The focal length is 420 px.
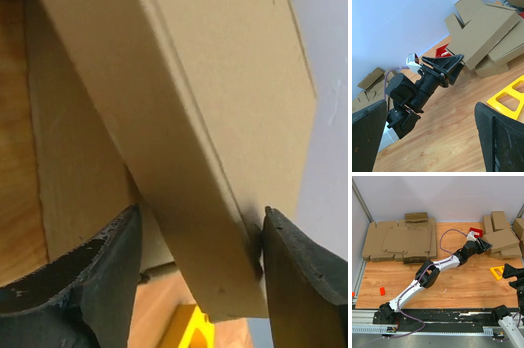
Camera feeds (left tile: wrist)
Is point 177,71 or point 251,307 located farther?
point 251,307

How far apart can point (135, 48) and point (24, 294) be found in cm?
6.5

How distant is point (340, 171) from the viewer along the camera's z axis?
0.405m

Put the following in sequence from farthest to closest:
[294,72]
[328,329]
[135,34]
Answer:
[294,72] → [135,34] → [328,329]

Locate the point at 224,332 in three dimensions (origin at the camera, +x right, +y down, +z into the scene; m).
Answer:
(0.044, 0.137, 0.358)

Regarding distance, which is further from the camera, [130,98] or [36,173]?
[36,173]

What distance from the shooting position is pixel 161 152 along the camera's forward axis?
12.4cm

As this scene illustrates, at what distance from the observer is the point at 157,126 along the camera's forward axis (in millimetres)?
120

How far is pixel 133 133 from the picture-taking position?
0.123 meters

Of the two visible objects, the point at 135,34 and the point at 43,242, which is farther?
the point at 43,242

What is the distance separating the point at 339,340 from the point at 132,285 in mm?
73

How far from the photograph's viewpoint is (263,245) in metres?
0.138

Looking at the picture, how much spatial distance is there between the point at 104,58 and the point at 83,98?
0.070 m

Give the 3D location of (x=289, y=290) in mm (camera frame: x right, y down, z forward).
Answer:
(28, 28, 100)

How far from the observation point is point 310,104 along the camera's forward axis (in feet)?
0.869

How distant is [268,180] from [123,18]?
0.088 m

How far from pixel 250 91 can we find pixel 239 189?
1.84 inches

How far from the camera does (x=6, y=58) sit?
197 millimetres

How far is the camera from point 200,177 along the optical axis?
0.413 ft

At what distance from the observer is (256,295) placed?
5.70 inches

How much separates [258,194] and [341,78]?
0.286 metres

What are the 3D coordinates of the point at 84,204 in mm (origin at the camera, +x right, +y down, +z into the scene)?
(-38, 13, 180)

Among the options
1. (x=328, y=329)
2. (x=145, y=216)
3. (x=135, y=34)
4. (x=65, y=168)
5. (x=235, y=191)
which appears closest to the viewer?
(x=328, y=329)
